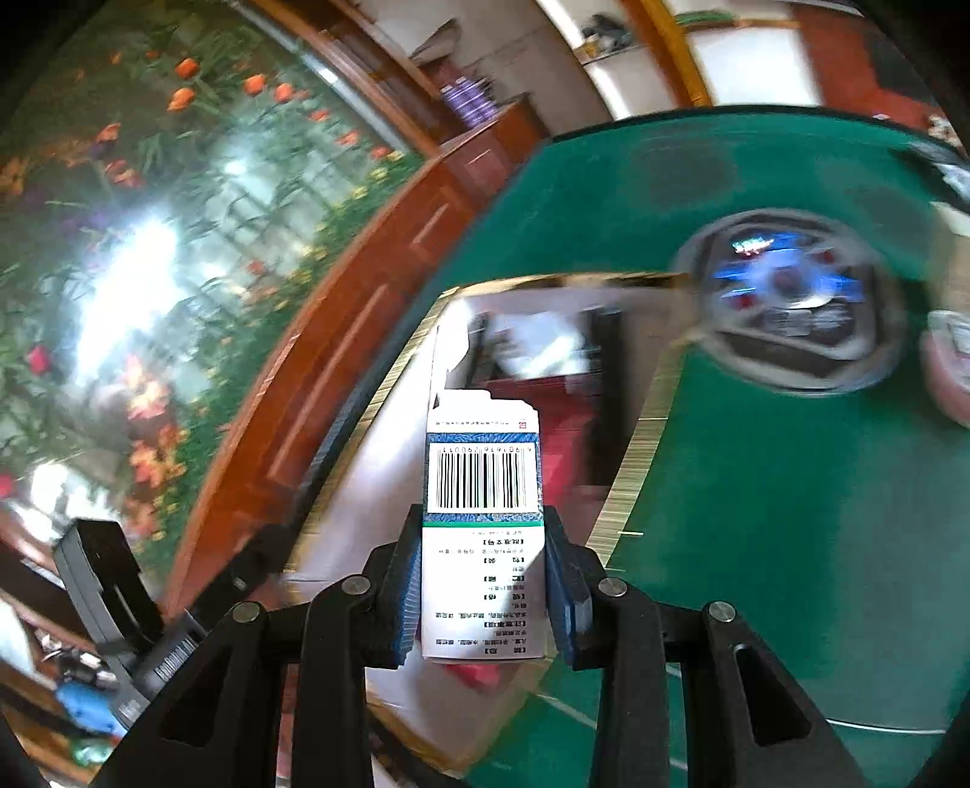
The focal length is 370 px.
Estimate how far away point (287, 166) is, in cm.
85.6
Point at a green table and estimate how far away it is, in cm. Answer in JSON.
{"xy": [789, 516], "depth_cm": 13.0}
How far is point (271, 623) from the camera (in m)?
0.066
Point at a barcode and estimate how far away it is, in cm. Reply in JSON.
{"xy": [482, 485], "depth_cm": 10.8}
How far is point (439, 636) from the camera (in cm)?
8.9
